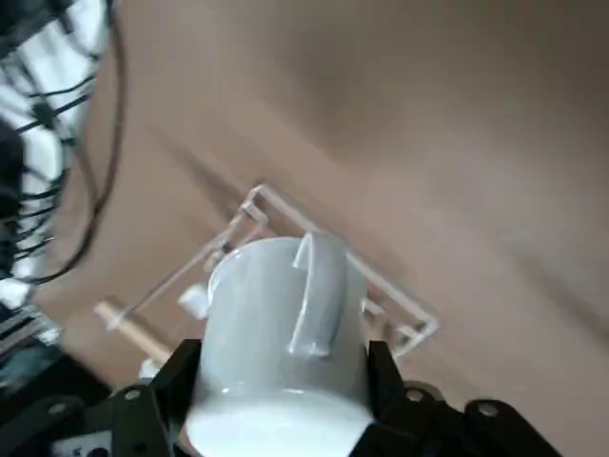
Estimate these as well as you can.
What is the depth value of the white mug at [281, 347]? Somewhere near 116mm.
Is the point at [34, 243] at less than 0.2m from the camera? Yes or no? no
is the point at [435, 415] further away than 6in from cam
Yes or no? no
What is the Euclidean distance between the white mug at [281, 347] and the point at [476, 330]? Around 309mm, point to point.
